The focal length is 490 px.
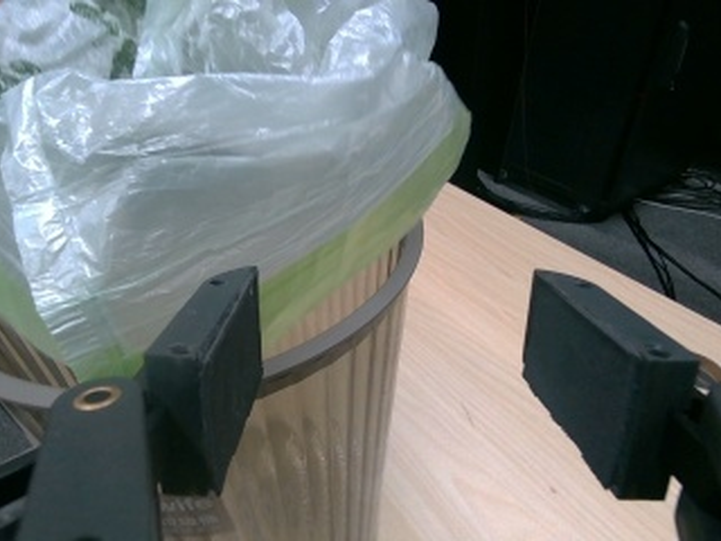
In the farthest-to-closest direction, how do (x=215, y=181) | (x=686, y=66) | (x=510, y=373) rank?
1. (x=686, y=66)
2. (x=510, y=373)
3. (x=215, y=181)

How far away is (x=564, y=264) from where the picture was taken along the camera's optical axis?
0.63 meters

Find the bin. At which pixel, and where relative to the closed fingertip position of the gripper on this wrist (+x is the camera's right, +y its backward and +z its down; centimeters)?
(325, 373), offset (-1.9, -6.3, 3.0)

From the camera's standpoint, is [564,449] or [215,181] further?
[564,449]

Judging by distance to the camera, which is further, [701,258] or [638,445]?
[701,258]

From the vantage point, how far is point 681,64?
61.79 inches

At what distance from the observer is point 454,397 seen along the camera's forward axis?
46.3 centimetres

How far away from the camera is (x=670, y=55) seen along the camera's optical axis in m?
1.50

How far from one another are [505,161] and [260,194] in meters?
2.00

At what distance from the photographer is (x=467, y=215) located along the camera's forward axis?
0.74 m

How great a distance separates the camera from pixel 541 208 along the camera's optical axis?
1.96 metres

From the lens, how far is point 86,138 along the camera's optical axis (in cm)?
11.5

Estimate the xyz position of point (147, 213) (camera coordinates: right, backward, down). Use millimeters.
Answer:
(-48, -109, -13)

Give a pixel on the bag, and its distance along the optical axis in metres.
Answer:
[154,145], 0.114 metres

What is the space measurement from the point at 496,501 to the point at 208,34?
14.75 inches

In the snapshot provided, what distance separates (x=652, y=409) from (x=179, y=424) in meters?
0.07

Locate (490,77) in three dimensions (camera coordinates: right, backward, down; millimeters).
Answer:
(466, -1768, -694)

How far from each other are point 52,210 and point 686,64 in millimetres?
1997

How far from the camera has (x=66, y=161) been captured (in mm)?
113
